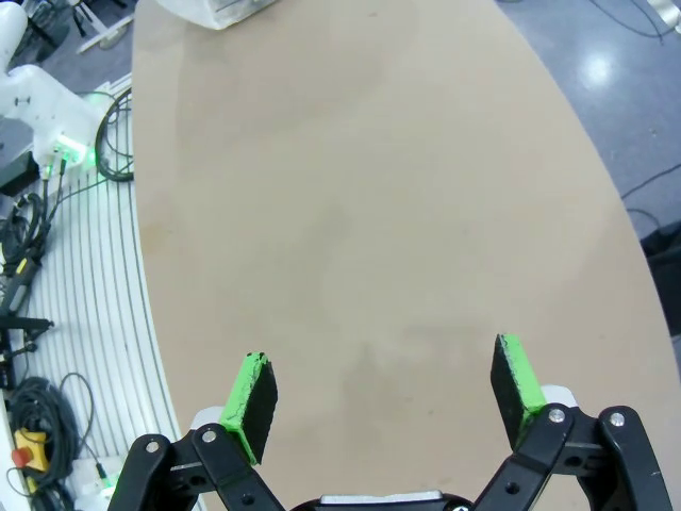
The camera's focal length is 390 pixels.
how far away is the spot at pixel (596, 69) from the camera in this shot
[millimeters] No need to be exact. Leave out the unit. 1332
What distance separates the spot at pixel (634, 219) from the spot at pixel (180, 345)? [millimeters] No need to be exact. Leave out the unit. 1559
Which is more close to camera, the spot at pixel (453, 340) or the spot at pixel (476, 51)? spot at pixel (453, 340)
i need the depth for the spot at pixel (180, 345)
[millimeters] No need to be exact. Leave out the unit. 435
